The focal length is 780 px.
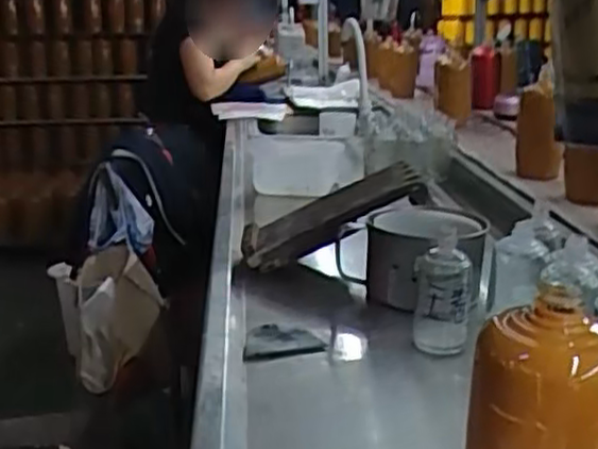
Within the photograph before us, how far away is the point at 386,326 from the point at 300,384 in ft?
0.551

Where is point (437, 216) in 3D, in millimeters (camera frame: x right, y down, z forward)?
(167, -10, 956)

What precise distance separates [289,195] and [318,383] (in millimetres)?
735

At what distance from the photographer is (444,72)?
6.592ft

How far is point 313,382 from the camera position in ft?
2.375

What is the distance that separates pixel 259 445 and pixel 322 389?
10.5cm

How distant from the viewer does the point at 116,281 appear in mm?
1296

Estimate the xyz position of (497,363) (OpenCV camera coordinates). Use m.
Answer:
(0.112, 0.078, 0.447)

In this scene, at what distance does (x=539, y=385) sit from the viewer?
1.365 feet

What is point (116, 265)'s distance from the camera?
132.0 centimetres

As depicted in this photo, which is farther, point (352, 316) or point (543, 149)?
point (543, 149)

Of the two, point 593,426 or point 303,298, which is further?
point 303,298

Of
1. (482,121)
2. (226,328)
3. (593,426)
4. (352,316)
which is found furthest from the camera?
(482,121)

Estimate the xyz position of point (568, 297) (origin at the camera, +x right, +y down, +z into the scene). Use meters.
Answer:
(0.149, 0.040, 0.440)

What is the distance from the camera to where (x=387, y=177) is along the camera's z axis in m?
1.051

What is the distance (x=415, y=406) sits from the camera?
2.278 feet

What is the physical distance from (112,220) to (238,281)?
0.419 meters

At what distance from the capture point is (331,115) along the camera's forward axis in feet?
7.979

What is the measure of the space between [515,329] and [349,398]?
28.7 centimetres

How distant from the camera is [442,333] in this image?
786 millimetres

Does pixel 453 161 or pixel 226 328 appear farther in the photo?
pixel 453 161

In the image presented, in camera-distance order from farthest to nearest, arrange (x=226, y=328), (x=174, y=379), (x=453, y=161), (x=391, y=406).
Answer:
(x=453, y=161) > (x=174, y=379) > (x=226, y=328) > (x=391, y=406)

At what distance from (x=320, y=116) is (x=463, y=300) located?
1.635 metres
